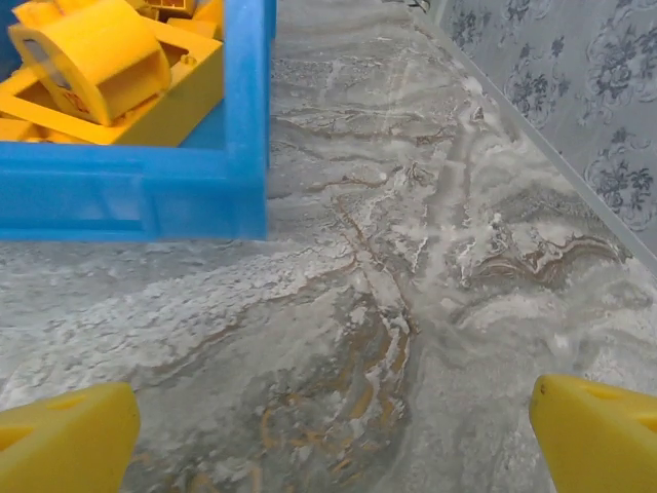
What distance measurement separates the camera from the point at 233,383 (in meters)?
0.144

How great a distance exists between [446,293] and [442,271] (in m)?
0.011

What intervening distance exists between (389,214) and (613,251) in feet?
0.384

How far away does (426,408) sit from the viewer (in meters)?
0.146

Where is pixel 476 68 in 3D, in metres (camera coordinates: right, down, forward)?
(0.148, -0.180, 0.401)

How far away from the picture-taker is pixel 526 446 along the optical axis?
0.465 feet

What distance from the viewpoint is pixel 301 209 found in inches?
7.77

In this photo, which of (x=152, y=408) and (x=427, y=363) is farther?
(x=427, y=363)

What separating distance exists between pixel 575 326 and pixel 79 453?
0.603 feet

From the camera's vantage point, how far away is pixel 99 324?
15.2cm

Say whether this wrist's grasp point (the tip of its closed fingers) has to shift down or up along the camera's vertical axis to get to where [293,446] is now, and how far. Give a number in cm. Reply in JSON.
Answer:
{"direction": "down", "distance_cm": 3.2}

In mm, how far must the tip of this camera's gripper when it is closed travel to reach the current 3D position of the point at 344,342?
65

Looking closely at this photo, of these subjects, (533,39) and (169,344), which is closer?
(169,344)

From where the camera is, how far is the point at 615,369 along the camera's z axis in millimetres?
164

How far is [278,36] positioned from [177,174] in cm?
21.8

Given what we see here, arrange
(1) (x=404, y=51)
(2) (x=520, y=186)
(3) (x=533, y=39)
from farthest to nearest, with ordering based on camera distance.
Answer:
(3) (x=533, y=39) > (1) (x=404, y=51) > (2) (x=520, y=186)

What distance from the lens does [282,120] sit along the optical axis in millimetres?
238

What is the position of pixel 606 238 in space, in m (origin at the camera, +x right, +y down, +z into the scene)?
(0.145, -0.004, 0.208)

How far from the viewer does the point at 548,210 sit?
217mm

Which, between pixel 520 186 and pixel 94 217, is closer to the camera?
pixel 94 217

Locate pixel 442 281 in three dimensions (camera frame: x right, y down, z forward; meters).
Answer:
(0.051, 0.016, 0.181)

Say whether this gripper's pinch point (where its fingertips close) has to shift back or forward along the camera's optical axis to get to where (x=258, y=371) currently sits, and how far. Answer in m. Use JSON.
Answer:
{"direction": "forward", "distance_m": 0.054}

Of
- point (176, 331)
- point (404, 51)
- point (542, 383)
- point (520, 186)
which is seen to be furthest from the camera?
point (404, 51)

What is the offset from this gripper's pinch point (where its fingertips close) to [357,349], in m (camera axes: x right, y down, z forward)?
(0.010, 0.005, 0.064)

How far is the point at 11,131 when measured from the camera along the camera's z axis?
157mm

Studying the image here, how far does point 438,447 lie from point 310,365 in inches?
2.10

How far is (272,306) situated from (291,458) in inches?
2.24
